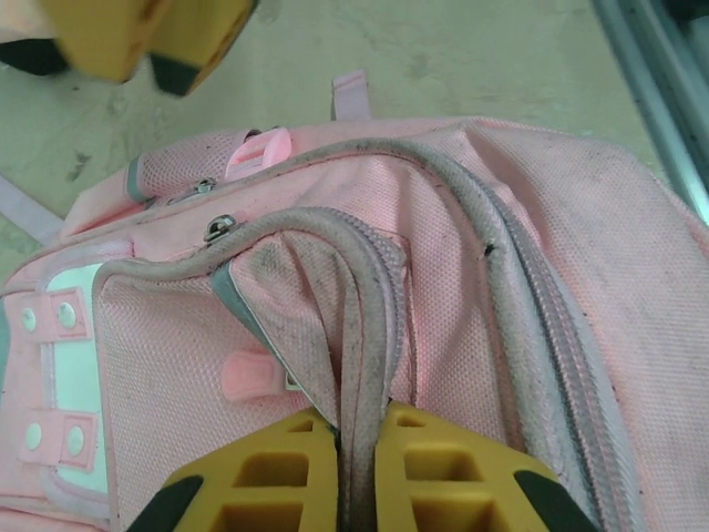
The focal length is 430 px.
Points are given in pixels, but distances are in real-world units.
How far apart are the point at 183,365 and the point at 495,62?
0.928 feet

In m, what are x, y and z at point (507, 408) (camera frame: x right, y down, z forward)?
(0.032, 0.030, 0.088)

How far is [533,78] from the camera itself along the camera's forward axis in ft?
0.946

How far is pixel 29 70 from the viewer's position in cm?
42.2

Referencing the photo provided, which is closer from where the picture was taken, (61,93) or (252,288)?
(252,288)

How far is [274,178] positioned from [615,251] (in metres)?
0.112

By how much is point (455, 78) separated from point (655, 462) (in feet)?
0.905

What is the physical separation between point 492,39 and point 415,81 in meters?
0.062

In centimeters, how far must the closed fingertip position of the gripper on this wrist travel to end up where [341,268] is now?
3.3

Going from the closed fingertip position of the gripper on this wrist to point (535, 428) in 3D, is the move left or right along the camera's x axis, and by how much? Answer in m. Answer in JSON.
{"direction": "right", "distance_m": 0.035}

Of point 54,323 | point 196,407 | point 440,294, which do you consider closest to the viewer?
point 440,294

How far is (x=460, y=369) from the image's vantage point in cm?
9.6

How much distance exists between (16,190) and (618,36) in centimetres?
51.2

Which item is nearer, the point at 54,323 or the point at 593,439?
the point at 593,439

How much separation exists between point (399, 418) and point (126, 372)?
0.121 metres

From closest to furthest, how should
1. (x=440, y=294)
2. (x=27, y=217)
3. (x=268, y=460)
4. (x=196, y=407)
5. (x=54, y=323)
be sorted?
(x=268, y=460)
(x=440, y=294)
(x=196, y=407)
(x=54, y=323)
(x=27, y=217)

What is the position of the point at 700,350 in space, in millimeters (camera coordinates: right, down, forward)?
(81, 20, 99)

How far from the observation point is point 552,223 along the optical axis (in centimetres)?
10.7

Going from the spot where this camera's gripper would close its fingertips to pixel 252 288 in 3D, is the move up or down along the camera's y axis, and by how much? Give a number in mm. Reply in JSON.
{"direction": "up", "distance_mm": 28}

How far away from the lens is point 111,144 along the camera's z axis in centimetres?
38.4

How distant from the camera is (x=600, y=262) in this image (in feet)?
0.341

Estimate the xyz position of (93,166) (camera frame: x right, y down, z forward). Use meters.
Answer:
(-0.228, -0.086, 0.381)

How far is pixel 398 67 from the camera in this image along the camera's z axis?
0.323 m

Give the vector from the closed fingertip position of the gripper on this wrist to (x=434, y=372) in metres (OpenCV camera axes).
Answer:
(0.019, -0.009, 0.006)

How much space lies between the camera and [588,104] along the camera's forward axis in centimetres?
27.1

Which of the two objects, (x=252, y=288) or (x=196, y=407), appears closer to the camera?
(x=252, y=288)

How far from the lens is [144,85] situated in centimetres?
40.0
